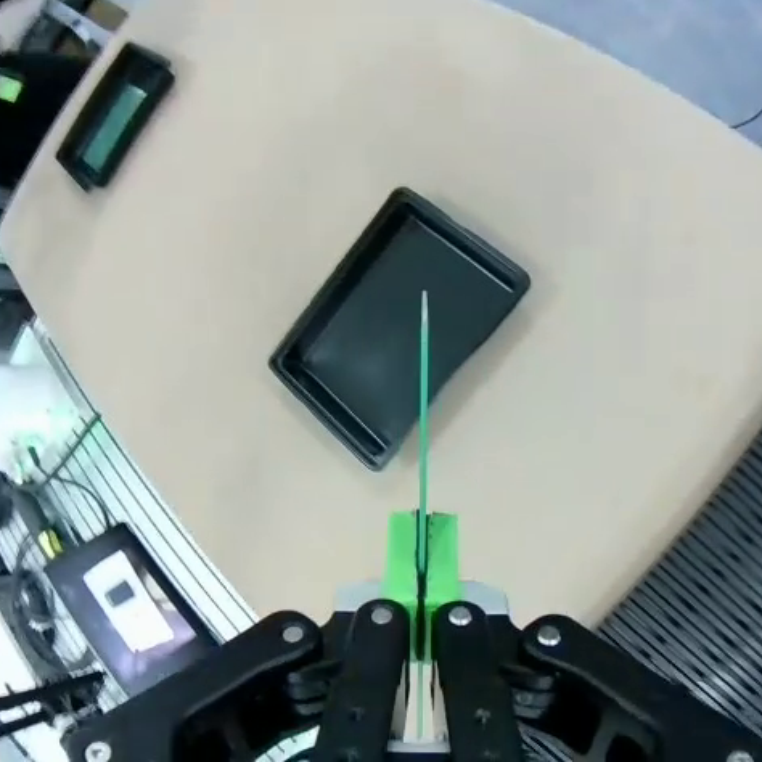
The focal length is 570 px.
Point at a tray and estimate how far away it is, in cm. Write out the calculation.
Pixel: (346, 359)
Edge pixels: (323, 422), (467, 231)
Size in the image = sqrt((467 - 323)^2 + (422 - 231)^2) = 239 px
Physical size ≈ 19.1 cm
Distance = focal length * physical size / size in the image = 570 * 19.1 / 239 = 45.6 cm
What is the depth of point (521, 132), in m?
0.451
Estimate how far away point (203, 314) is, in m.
0.551
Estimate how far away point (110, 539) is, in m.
0.725
